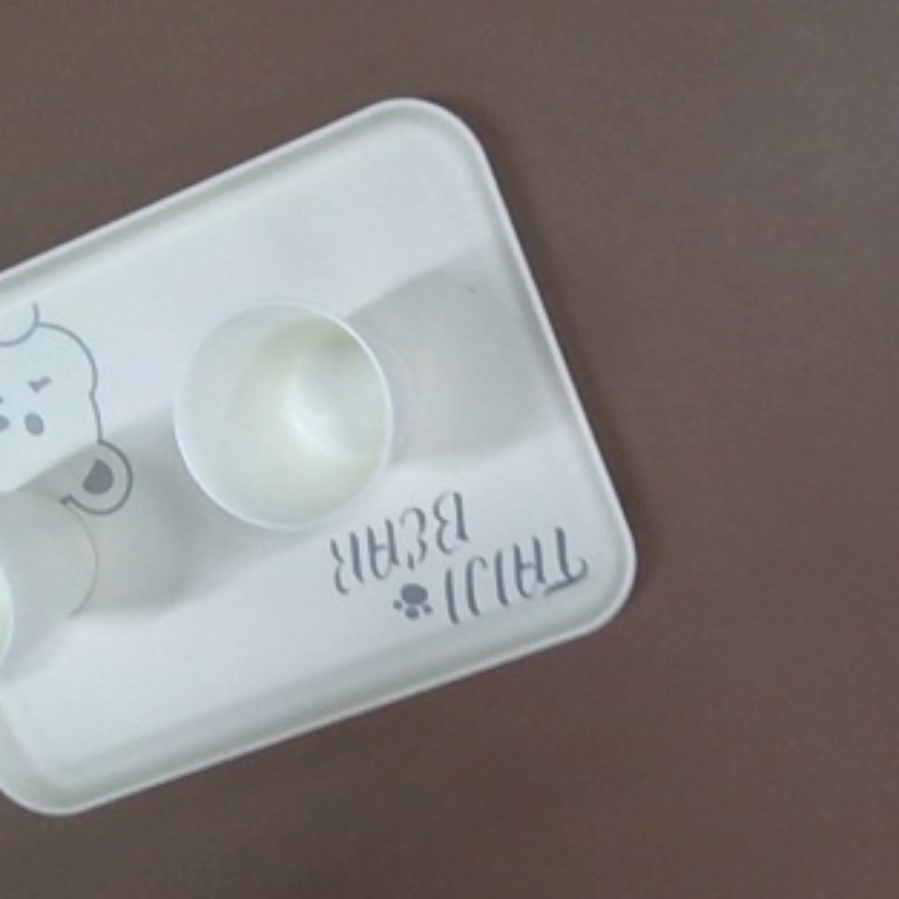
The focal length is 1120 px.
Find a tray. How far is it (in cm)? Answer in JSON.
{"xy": [222, 639], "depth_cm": 48.1}
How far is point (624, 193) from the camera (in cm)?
42.9
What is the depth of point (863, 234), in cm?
42.5
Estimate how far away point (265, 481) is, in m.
0.431
